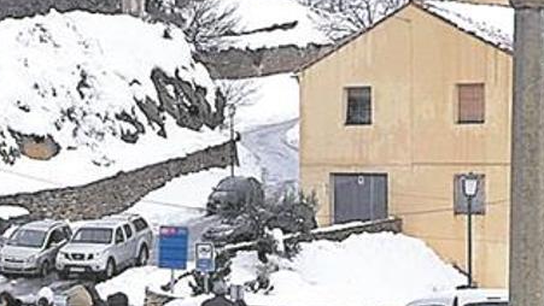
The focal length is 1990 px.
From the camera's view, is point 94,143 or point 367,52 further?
point 94,143

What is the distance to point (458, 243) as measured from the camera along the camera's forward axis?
58667 millimetres

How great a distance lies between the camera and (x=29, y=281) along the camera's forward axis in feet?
182

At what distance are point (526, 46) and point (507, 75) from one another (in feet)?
148

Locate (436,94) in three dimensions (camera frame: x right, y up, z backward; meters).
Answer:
(4.89, 1.74, -59.77)

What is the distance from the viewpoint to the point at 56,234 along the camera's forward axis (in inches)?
2261

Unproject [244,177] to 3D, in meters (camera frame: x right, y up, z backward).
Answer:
(-0.98, -0.87, -70.16)

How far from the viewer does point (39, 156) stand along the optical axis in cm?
6999

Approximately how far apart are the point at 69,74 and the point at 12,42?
102 inches

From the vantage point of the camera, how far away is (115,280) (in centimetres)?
5619

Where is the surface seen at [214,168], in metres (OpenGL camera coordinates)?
(-2.23, -0.58, -76.61)

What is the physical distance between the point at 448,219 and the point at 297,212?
4738 mm

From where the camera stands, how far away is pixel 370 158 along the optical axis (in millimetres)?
61166

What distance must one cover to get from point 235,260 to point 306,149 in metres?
8.05

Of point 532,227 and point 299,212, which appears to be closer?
point 532,227

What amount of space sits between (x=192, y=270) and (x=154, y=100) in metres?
24.2

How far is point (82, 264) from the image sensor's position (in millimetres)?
56182

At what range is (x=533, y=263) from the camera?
1313 cm

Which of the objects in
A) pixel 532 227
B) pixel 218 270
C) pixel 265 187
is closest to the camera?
pixel 532 227

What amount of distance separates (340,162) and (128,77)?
1669cm

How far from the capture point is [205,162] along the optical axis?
76.2 m

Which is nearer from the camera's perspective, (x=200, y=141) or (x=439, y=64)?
(x=439, y=64)

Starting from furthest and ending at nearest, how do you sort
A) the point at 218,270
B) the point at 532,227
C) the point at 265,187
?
the point at 265,187
the point at 218,270
the point at 532,227
